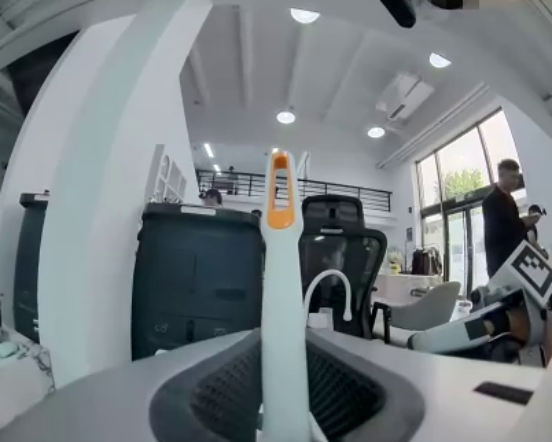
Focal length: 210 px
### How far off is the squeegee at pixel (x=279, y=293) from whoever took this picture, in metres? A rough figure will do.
Roughly 0.11 metres from the viewpoint.

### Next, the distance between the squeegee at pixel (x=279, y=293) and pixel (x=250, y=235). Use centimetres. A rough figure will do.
Approximately 72 centimetres.

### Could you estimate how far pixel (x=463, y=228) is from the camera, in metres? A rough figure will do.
4.00 metres from the camera.

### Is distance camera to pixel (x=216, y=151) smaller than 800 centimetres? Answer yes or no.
Yes

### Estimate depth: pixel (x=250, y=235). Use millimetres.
It's about 820 millimetres away.

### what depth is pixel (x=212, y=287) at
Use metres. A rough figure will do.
About 0.74 metres.

